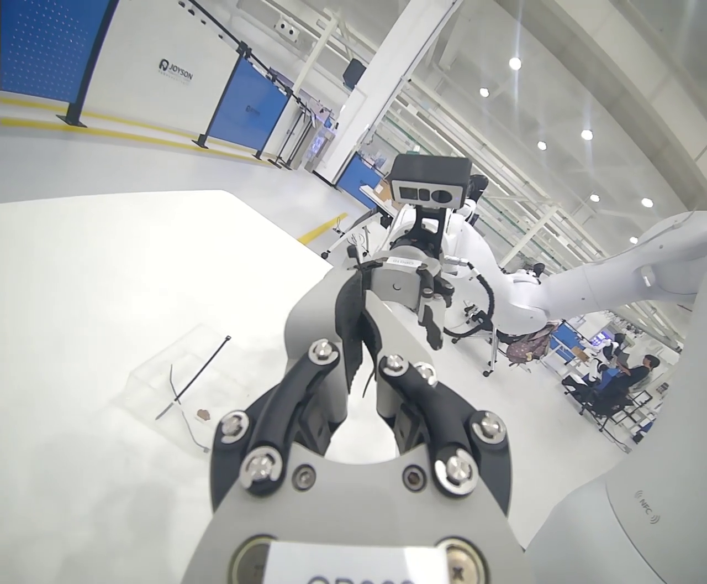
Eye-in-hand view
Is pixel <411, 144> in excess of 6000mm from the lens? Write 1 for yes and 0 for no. 0
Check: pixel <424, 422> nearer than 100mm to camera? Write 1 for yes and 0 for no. 1
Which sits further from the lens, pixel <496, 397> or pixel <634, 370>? Pixel <634, 370>
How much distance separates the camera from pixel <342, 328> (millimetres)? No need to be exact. Around 110mm
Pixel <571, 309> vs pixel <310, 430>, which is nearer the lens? Pixel <310, 430>
